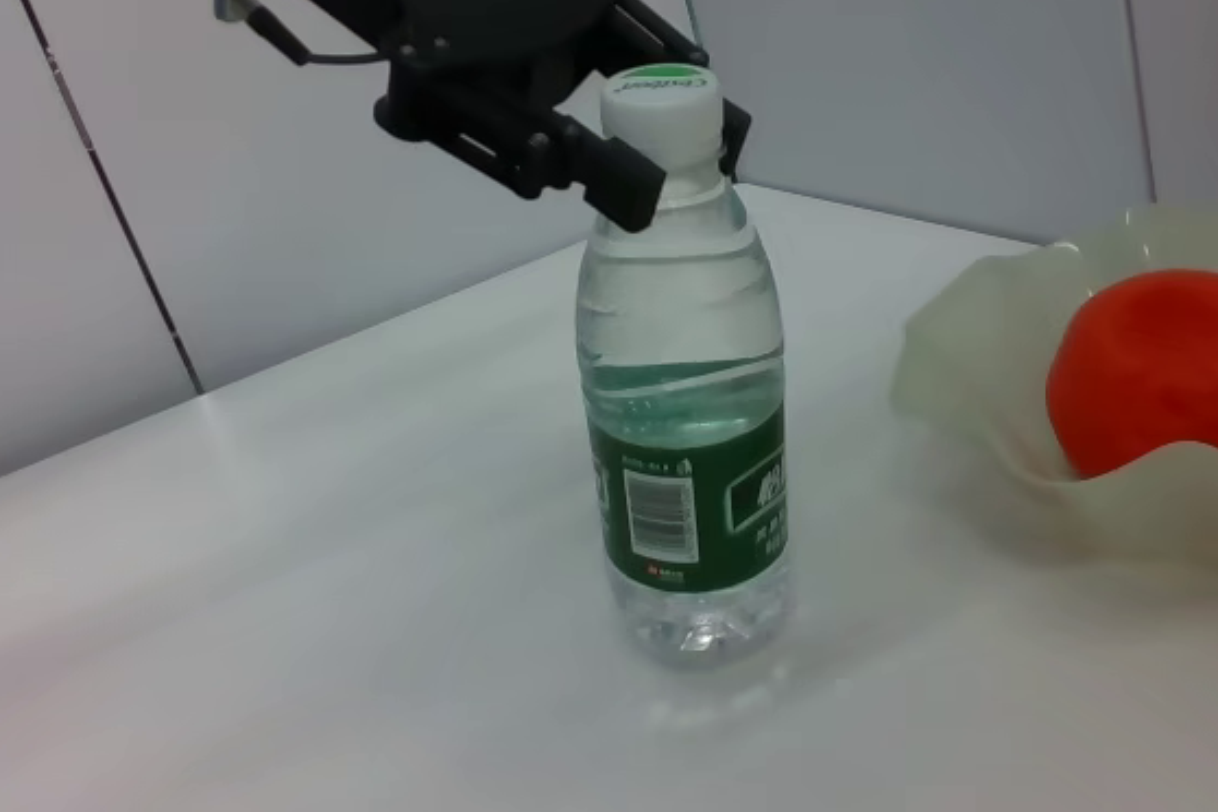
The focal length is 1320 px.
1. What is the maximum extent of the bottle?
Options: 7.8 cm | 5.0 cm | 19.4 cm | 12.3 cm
19.4 cm
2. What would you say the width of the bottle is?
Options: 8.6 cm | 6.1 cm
6.1 cm
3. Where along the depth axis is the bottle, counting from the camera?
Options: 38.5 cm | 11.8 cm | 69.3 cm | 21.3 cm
38.5 cm
